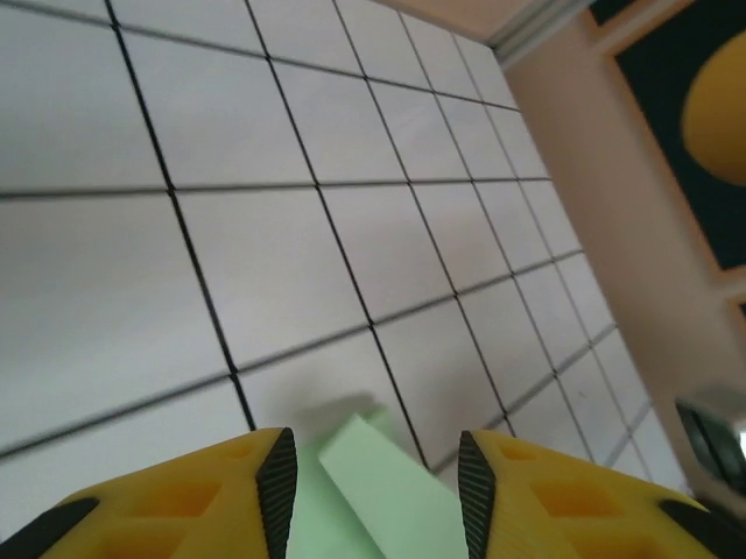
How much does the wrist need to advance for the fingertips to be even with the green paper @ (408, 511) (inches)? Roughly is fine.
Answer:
3
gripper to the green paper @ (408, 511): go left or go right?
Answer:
right
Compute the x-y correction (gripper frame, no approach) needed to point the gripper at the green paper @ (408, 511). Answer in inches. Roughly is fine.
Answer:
right 1 and down 4
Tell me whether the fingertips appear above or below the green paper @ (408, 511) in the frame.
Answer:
above
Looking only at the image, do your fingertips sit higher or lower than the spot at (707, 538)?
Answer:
higher
